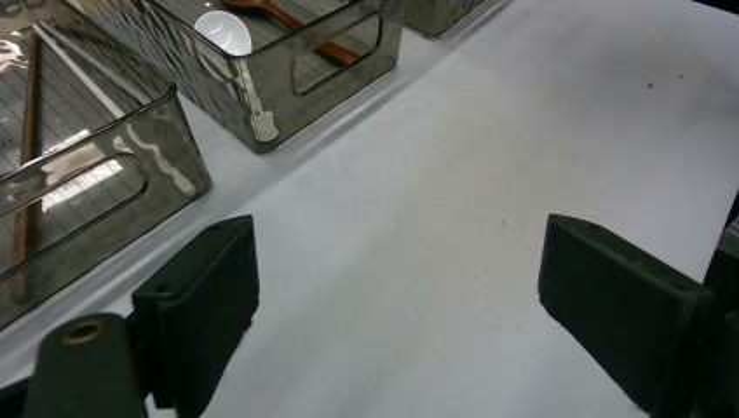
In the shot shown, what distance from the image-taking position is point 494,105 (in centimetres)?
30.4

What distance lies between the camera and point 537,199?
25.4 cm

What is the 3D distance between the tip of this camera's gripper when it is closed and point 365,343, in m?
0.104

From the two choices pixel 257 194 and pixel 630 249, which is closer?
pixel 630 249

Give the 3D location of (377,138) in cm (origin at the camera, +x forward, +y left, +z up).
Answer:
(27.6, -0.6, 5.2)

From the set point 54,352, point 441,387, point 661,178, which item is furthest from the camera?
point 661,178

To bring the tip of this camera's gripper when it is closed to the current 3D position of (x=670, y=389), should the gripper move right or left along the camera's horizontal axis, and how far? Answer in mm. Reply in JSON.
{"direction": "right", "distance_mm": 43}

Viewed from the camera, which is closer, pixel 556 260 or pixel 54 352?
pixel 54 352

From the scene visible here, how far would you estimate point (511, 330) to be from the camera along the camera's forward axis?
0.668 ft

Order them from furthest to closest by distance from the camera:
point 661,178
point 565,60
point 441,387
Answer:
point 565,60 → point 661,178 → point 441,387

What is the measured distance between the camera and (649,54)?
0.359 m

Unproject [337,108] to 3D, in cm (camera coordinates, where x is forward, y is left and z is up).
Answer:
(28.9, 2.5, 7.7)

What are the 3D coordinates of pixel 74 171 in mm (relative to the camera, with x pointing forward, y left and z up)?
(165, 130, 17)

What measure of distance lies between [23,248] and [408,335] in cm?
21.3

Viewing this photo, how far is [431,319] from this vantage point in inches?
8.05

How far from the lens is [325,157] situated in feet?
0.863

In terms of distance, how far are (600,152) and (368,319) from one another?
0.711 ft

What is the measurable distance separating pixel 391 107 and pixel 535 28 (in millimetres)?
194

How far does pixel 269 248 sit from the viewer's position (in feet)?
0.729

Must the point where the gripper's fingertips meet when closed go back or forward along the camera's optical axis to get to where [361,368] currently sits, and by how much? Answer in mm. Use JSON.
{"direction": "forward", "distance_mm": 75}

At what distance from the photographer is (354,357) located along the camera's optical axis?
7.53 inches

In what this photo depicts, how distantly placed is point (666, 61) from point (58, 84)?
20.59 inches

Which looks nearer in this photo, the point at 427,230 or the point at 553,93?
the point at 427,230

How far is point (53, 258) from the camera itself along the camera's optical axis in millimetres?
182

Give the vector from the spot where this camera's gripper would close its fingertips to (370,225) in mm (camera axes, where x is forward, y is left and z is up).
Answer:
(121, 9, -2)

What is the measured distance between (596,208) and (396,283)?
0.149 metres

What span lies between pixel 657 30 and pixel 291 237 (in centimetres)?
42.8
